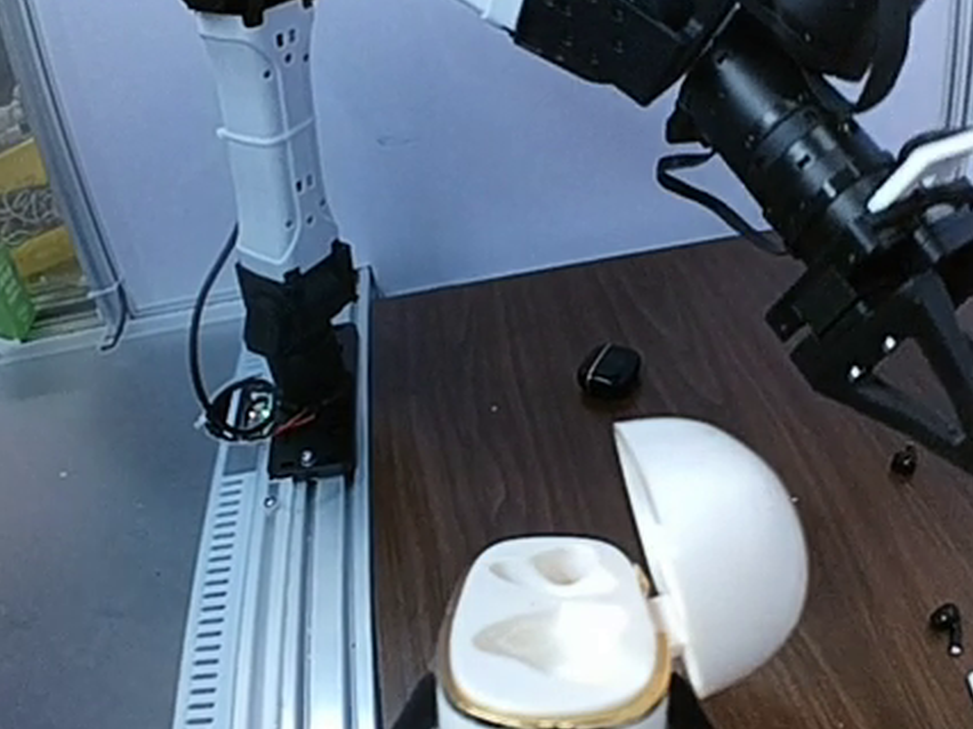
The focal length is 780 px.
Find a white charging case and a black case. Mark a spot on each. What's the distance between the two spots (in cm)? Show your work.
White charging case: pixel (556, 727), depth ≈ 6.3 cm
Black case: pixel (610, 369), depth ≈ 61.1 cm
Offset across the image ≈ 6.0 cm
Depth offset = 61.1 − 6.3 = 54.8 cm
Distance = √(offset across the image² + depth offset²) = √(6.0² + 54.8²) = 55.1 cm
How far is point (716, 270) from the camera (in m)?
0.757
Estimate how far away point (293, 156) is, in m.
0.496
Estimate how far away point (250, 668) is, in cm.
41.8
